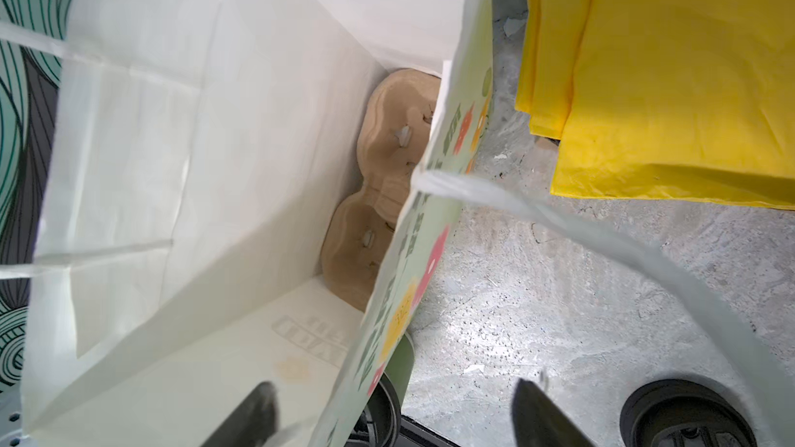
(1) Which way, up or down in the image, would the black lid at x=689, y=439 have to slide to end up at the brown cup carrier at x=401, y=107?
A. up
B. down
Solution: A
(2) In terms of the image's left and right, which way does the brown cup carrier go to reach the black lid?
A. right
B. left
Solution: A
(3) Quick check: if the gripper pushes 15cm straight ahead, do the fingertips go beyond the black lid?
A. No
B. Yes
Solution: B
